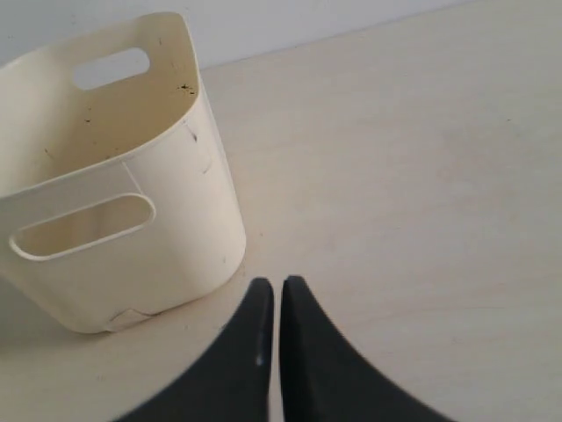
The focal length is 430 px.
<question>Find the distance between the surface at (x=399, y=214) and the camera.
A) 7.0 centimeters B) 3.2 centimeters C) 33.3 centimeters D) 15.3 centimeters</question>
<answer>C</answer>
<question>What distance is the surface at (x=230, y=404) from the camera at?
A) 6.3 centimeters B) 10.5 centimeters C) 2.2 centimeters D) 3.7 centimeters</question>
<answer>A</answer>
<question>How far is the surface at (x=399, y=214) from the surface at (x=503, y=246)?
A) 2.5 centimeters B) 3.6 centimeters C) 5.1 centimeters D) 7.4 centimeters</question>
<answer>D</answer>
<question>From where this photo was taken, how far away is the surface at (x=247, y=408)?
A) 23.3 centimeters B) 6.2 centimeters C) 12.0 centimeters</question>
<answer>B</answer>
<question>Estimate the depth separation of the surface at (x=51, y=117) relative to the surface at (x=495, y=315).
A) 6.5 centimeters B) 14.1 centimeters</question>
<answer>B</answer>
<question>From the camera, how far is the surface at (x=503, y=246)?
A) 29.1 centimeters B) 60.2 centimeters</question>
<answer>A</answer>
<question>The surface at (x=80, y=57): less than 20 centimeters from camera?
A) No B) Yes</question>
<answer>A</answer>
